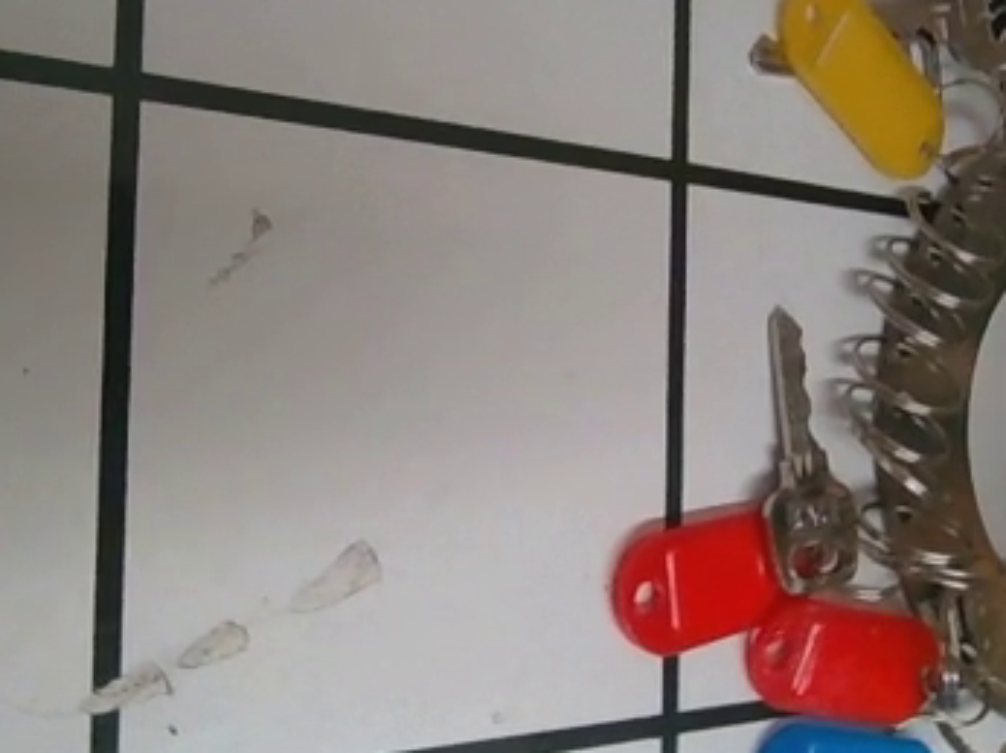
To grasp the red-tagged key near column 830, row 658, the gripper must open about 2.2 cm.
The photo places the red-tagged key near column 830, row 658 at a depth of 21.9 cm.
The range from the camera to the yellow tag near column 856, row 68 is 22.8 cm.
